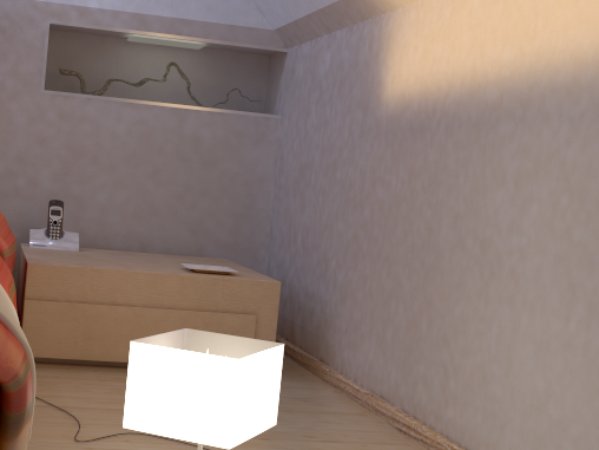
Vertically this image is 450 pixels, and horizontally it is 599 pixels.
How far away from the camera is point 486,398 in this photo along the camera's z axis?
2.56 metres

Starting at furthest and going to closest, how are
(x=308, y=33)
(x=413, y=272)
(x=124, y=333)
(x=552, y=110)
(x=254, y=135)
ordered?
(x=254, y=135) → (x=308, y=33) → (x=124, y=333) → (x=413, y=272) → (x=552, y=110)

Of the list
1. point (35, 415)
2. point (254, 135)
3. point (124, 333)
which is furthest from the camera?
point (254, 135)

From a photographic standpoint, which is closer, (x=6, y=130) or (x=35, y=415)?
(x=35, y=415)

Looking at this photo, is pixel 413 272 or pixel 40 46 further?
pixel 40 46

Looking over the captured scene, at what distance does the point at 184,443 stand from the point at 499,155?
3.42ft

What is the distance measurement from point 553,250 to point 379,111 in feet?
3.91

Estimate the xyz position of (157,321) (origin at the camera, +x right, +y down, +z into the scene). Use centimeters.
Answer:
(-47, 32, 345)

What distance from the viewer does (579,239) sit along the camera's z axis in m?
2.24

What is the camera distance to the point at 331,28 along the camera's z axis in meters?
3.91

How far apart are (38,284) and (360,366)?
107 cm

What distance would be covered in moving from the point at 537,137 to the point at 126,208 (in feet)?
7.50

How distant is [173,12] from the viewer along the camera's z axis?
4.35 m

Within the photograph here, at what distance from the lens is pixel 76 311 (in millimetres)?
3367

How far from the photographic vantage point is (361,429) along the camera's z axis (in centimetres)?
294

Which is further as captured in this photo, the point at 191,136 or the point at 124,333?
the point at 191,136

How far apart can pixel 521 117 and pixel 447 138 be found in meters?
0.40

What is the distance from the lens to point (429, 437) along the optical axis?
2.79 metres

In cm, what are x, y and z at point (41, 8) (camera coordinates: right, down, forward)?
(-105, -88, 419)

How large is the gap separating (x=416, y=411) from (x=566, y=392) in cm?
75

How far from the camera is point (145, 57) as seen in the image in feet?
15.2

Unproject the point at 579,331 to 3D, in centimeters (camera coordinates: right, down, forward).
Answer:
(57, 22, 221)

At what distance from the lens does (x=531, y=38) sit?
98.6 inches
